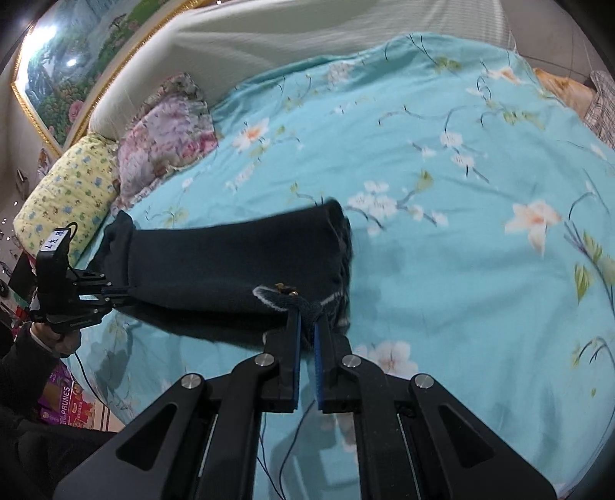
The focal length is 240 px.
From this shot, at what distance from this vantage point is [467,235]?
14.0 cm

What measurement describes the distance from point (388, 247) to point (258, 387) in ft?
0.442

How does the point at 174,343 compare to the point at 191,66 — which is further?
the point at 191,66

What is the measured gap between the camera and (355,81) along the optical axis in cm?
38.6

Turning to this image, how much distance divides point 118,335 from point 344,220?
38.0cm

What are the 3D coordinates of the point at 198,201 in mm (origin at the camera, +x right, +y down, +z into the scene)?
(-190, -92, 382)

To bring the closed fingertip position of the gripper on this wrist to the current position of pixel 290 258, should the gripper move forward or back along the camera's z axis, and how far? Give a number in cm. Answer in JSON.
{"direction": "forward", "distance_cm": 5.2}

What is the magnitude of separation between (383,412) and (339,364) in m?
0.027

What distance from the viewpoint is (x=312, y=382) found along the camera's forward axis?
131 mm

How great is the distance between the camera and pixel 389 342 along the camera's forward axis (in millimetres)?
129

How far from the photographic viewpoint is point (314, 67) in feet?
1.376

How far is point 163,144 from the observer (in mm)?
497

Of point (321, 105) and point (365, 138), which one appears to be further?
point (321, 105)

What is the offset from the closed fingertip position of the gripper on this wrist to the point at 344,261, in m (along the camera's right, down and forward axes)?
(0.027, -0.031, 0.039)

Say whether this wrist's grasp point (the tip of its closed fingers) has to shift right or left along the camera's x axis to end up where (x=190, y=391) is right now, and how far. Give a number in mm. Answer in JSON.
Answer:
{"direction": "left", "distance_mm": 37}

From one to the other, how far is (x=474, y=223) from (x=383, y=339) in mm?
110

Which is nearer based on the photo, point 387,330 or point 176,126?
point 387,330

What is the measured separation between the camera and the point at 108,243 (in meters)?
0.434

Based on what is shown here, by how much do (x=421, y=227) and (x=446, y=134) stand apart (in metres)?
0.142

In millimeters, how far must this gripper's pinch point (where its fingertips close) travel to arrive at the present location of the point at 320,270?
45

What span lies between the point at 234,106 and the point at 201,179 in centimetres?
22.2

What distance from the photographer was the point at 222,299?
0.560ft

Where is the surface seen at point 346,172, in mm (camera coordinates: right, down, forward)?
(45, -88, 243)

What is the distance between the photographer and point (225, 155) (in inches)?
17.76

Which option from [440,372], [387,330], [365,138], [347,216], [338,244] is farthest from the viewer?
[365,138]

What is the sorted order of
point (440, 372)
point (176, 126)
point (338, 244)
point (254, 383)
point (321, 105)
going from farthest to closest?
1. point (176, 126)
2. point (321, 105)
3. point (338, 244)
4. point (440, 372)
5. point (254, 383)

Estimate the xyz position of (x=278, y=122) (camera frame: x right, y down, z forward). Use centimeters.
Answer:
(-5.4, -26.5, 42.4)
